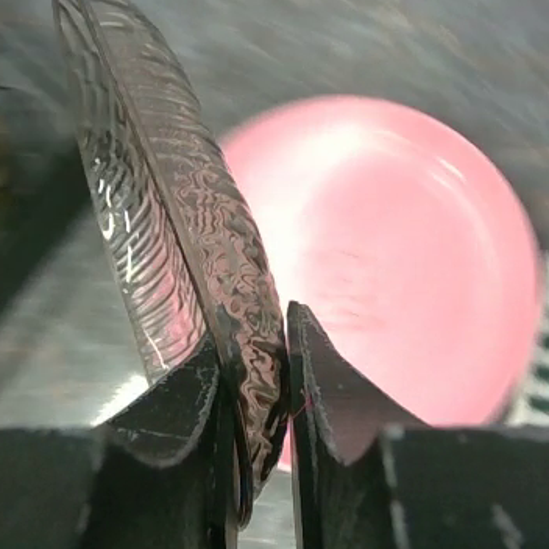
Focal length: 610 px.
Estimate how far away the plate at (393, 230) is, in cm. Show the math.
Actual size ≈ 18.8 cm
Edges: (260, 117), (530, 360)
Size in pixels = √((530 - 260)² + (360 - 117)²) = 363 px
Distance from the camera = focal length × actual size / size in pixels = 610 × 18.8 / 363 = 31.6 cm
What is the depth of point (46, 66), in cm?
40.9
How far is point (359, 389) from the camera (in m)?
0.09
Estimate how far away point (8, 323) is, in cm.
39.1
